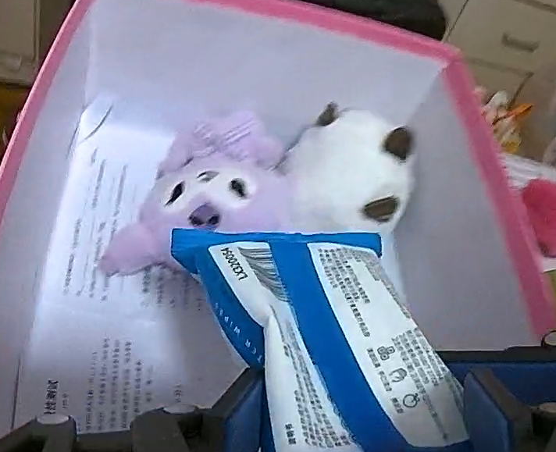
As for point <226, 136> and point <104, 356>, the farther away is point <226, 136>.
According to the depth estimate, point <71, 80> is 27.3 centimeters from the camera.
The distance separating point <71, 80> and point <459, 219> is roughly 20.6 centimeters.
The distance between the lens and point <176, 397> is 25.8 centimeters.
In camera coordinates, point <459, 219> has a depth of 28.0 centimeters.
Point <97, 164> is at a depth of 32.8 centimeters.
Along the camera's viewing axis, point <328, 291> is 18.5 centimeters out.
